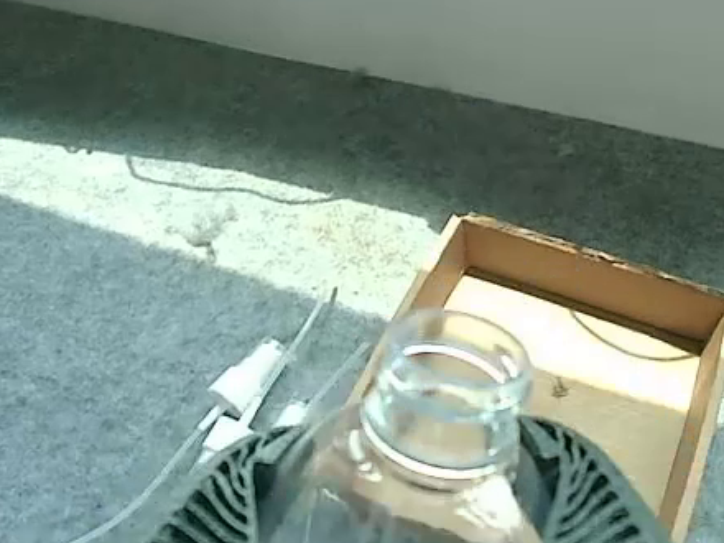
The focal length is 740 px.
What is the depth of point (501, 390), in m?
0.11
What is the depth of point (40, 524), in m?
0.35
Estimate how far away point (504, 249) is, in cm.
40.6
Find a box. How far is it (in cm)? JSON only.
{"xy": [583, 343], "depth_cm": 39.3}
